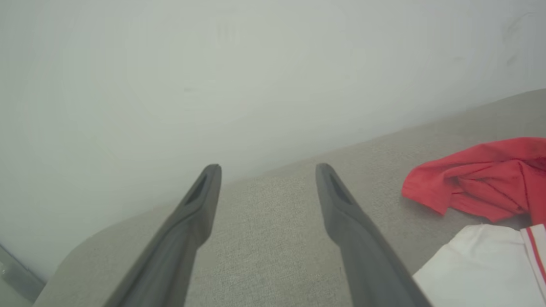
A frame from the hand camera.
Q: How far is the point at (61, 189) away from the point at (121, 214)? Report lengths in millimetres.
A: 145 millimetres.
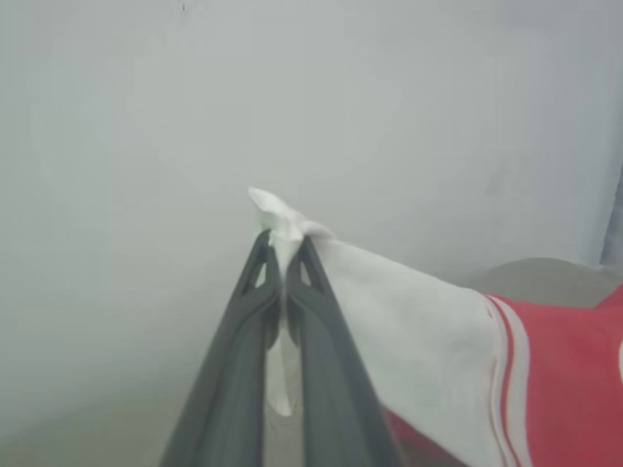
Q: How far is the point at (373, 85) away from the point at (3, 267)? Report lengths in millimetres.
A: 642 millimetres.
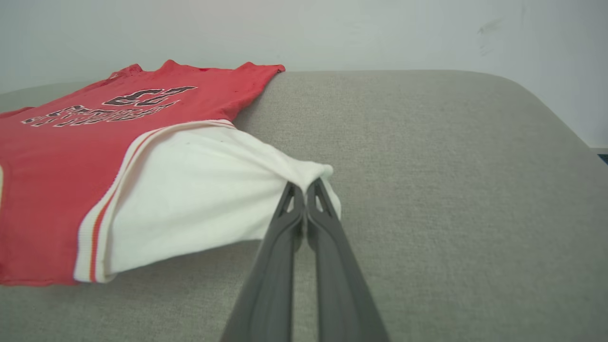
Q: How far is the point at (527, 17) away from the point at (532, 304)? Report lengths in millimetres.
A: 552 millimetres.
